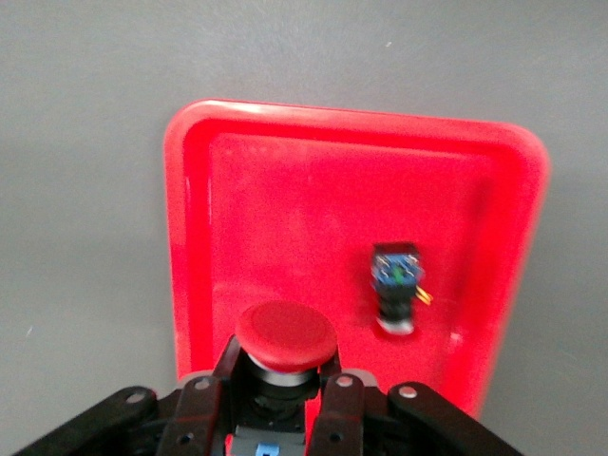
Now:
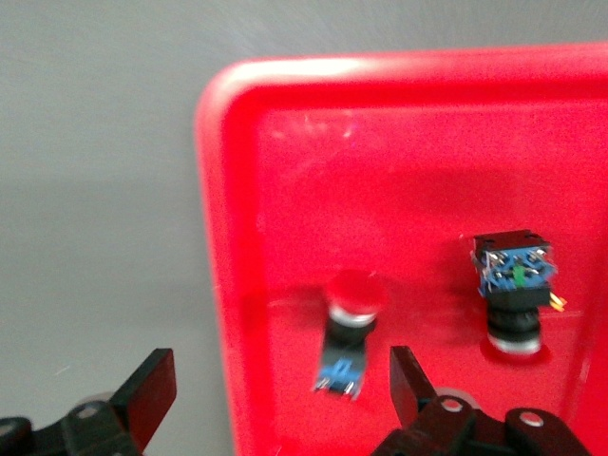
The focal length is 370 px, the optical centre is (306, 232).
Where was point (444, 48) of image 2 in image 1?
[357, 103]
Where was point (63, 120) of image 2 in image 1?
[47, 120]
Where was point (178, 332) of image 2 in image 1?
[135, 305]
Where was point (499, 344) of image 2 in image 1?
[384, 325]
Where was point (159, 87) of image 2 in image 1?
[134, 105]
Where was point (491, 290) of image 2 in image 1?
[379, 285]
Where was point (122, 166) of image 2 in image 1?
[97, 164]
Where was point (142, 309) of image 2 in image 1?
[105, 283]
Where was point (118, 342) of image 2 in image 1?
[81, 310]
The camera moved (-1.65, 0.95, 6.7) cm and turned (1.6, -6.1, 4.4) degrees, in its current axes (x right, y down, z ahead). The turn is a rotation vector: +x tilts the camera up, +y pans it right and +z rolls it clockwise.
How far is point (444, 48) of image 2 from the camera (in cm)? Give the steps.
Match in image 1: (357, 103)
Lens distortion: small
Without the rotation = (357, 103) rotated by (-1.6, 6.1, -4.4) degrees = (387, 107)
Shift in y = 107 - 48 = 59 px
Pixels from centre = 107 - 232 = -125 px
Depth = (focal length · move down - pixels from centre · move ahead) / shift = (370 · 0.95 - (-125) · 6.7) / 59 = (351.5 - (-837.5)) / 59 = 1189 / 59 = 20.2 cm
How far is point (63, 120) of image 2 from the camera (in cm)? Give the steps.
Match in image 1: (47, 120)
Lens distortion: small
Without the rotation = (47, 120) rotated by (-1.6, 6.1, -4.4) degrees = (97, 155)
Shift in y = 155 - 120 = 35 px
Pixels from centre = 155 - 232 = -77 px
Depth = (focal length · move down - pixels from centre · move ahead) / shift = (370 · 0.95 - (-77) · 6.7) / 35 = (351.5 - (-515.9)) / 35 = 867.4 / 35 = 24.8 cm
